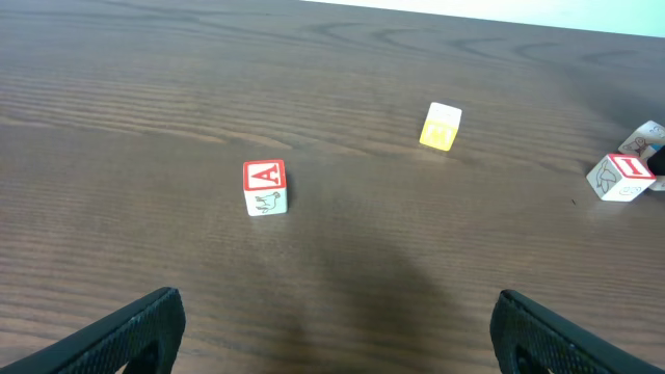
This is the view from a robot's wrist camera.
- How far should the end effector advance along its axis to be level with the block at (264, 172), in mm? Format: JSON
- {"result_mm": 158}
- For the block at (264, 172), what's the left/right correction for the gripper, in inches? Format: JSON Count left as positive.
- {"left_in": 2.0}
